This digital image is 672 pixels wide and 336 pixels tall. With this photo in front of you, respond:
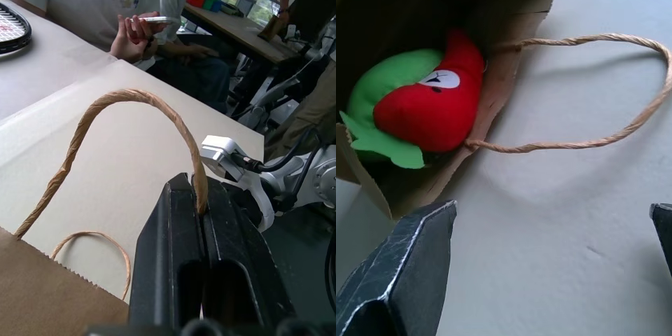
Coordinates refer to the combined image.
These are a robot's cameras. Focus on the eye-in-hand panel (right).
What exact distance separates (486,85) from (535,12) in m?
0.053

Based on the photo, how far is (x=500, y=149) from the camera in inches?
6.41

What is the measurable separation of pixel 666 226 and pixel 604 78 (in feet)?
0.297

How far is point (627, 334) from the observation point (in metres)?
0.099

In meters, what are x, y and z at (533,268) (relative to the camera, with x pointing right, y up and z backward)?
(0.013, -0.043, -0.133)

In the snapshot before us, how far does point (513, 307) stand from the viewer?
0.430 ft

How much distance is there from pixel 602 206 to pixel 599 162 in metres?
0.021

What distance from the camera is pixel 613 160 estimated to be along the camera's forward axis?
13.2cm

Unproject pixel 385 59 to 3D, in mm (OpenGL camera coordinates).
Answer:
(-77, 71, -213)

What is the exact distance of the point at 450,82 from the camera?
181mm

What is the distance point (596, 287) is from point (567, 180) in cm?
4.9

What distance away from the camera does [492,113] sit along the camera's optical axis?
0.185 meters

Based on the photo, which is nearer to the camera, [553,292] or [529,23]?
[553,292]

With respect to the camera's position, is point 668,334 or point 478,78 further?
point 478,78

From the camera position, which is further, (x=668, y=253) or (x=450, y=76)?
(x=450, y=76)

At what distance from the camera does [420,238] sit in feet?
0.238

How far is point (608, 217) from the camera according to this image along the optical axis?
123 mm
